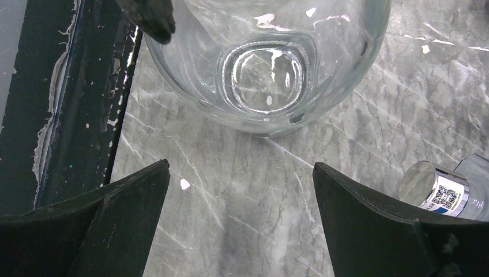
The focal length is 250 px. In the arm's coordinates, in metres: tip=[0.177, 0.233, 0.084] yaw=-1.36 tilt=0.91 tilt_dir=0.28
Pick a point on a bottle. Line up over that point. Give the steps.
Bottle: at (448, 193)
Going straight down, the gripper lands at: (250, 160)
Gap right in the image ~ 0.123 m
Gap up in the image ~ -0.014 m
Image right, in the arm's axes = (cos(yaw), sin(yaw)) = (cos(-1.36), sin(-1.36)) = (0.209, -0.978)
Image up, in the arm's axes = (-sin(yaw), cos(yaw)) = (0.978, 0.209)
Move = gap right * image right + gap up * image up = 0.123 * (0.209, -0.978) + (-0.014) * (0.978, 0.209) = (0.012, -0.123) m
Target = tip + move = (0.177, 0.233) + (0.012, -0.123) = (0.189, 0.110) m
Distance to move = sqrt(0.012**2 + (-0.123)**2) = 0.124 m
Lined up before moving (within 0.02 m)? 0.124 >= 0.02, so no
